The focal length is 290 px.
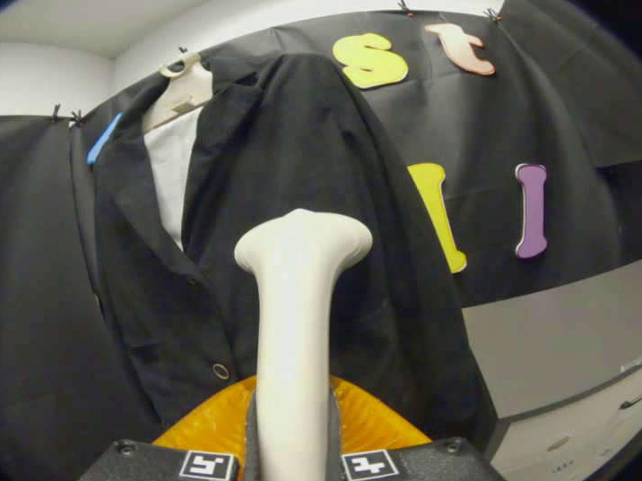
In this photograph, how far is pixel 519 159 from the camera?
0.629 metres

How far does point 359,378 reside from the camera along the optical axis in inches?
9.71

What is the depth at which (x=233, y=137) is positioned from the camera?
0.900 ft

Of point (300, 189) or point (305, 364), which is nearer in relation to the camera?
point (305, 364)

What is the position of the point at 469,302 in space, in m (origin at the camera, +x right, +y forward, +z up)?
(0.400, 0.682, -0.179)

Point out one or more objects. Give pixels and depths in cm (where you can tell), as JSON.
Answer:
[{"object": "white shirt", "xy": [172, 173], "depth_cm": 30.0}, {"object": "white wall", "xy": [18, 79]}, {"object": "dark jacket", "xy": [288, 150], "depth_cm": 27.8}, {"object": "garment steamer", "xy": [296, 356], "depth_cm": 11.0}, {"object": "grey-topped bench", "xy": [575, 329]}, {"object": "small round button", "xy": [221, 373], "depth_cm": 26.7}]

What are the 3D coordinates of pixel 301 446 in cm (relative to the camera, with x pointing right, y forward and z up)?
(-0.5, 7.6, -8.2)

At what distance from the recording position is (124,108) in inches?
29.79

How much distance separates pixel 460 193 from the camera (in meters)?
0.670

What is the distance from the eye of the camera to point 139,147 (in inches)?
12.07

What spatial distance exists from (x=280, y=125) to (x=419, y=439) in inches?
12.22

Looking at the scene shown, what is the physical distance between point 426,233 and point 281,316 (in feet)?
0.692

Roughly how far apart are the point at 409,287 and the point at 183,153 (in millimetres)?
302

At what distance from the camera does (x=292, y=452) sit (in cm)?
7.3

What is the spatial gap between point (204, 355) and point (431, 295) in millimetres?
253

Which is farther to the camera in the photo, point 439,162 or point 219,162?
point 439,162

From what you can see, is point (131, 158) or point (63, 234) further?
point (63, 234)

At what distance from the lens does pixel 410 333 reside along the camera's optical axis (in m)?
0.267
